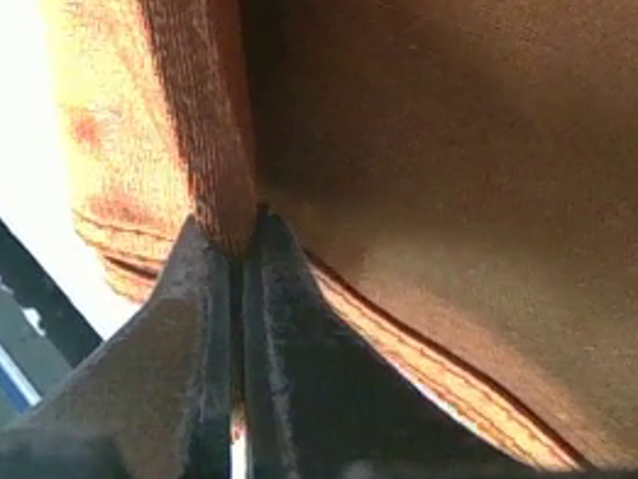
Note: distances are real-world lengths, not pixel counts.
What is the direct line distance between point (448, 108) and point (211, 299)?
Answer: Roughly 3.6 cm
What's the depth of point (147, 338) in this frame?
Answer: Roughly 9.8 cm
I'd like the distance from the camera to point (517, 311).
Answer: Roughly 13.3 cm
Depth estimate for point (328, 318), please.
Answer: Roughly 10.5 cm
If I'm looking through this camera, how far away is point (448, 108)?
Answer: Roughly 12.2 cm
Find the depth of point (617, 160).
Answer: Roughly 10.8 cm
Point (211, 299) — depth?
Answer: Roughly 10.9 cm
